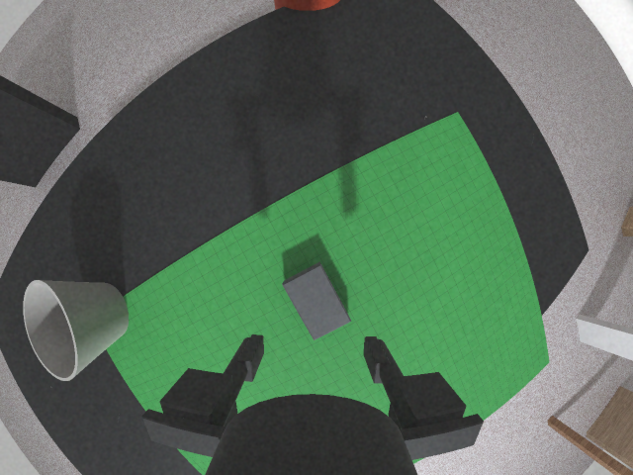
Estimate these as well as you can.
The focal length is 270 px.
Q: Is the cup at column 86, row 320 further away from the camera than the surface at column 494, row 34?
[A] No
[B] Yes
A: [A] No
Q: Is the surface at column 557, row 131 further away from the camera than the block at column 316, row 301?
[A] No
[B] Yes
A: [B] Yes
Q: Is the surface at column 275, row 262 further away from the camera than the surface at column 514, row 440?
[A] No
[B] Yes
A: [A] No
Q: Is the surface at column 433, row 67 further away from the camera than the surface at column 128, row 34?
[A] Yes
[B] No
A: [B] No
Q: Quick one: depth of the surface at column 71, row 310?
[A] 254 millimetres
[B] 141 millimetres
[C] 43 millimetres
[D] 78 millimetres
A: [B] 141 millimetres
